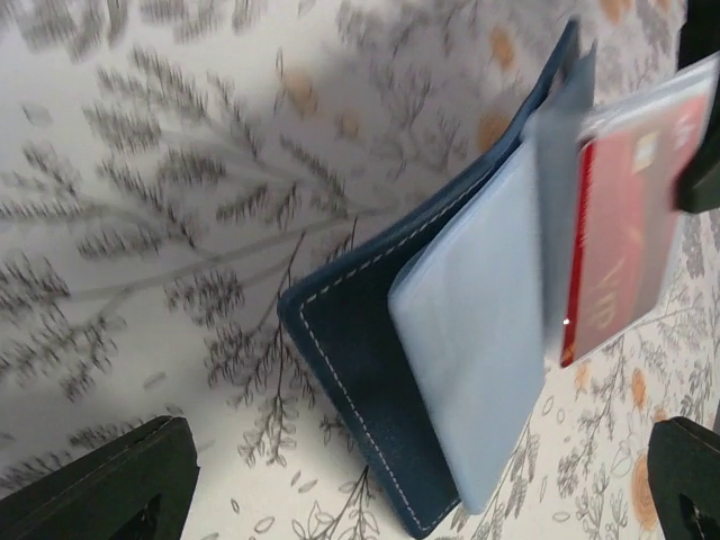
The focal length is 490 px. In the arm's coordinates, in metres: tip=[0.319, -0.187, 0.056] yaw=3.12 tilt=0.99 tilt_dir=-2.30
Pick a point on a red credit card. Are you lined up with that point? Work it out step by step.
Red credit card: at (627, 225)
Where the gripper would land if lowered vertically: (297, 432)
Offset right in the picture: about 0.077 m
Offset up in the picture: about 0.060 m
Picture right, in the arm's axes = (cos(yaw), sin(yaw)) = (cos(3.12), sin(3.12)) = (-1.000, 0.022)
Picture up, in the arm's axes = (-sin(yaw), cos(yaw)) = (-0.022, -1.000)
Move = offset right * picture right + offset up * picture up = 0.077 * (-1.000, 0.022) + 0.060 * (-0.022, -1.000) = (-0.078, -0.058) m
Goal = tip + move = (0.319, -0.187) + (-0.078, -0.058) = (0.241, -0.245) m
Distance to move = sqrt((-0.078)^2 + (-0.058)^2) = 0.097 m
Lined up (within 0.02 m)? 0.097 >= 0.02, so no
